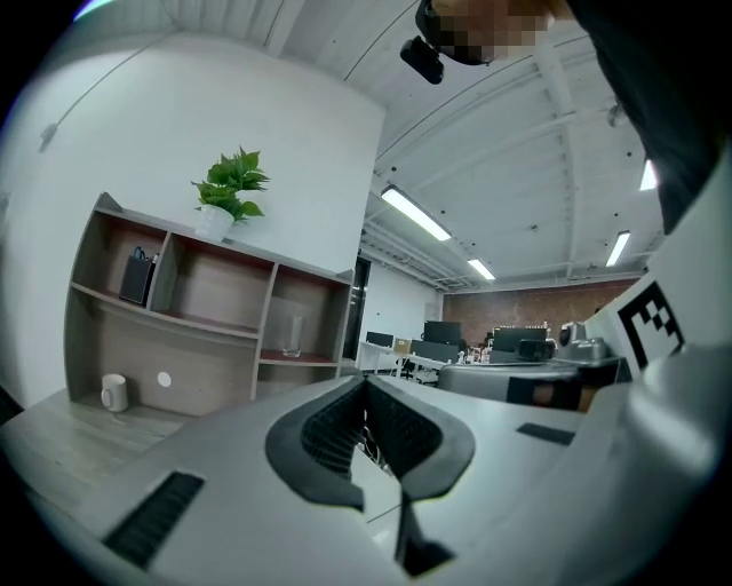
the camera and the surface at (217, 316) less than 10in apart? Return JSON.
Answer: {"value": false}
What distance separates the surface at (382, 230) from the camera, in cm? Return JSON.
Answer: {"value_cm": 277.3}
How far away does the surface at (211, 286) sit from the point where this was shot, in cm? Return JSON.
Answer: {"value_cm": 43.1}
